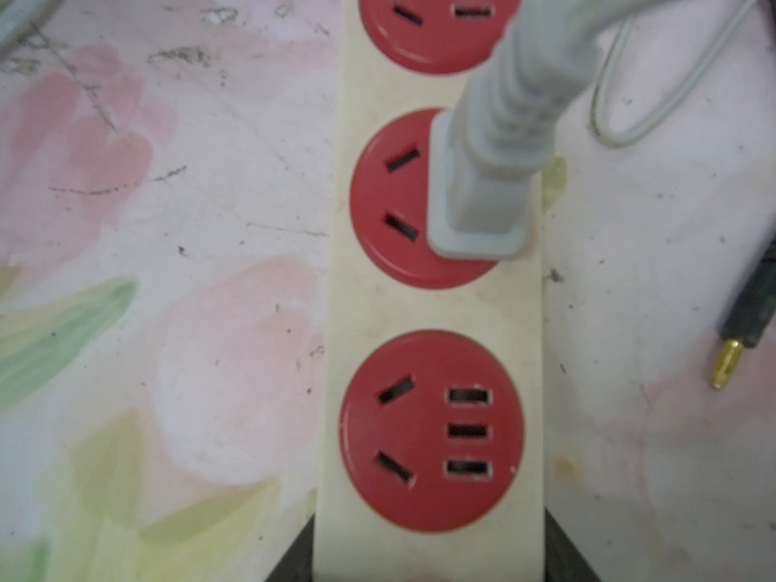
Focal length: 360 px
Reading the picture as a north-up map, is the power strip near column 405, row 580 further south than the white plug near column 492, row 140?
yes
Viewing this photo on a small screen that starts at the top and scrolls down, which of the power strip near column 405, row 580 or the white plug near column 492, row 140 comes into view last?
the power strip
